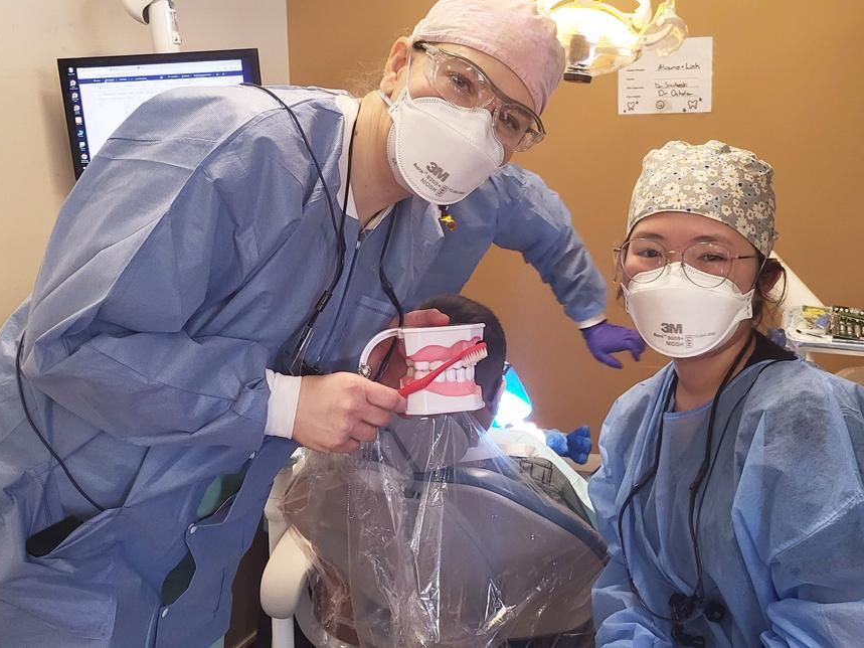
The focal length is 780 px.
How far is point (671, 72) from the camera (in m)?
1.898
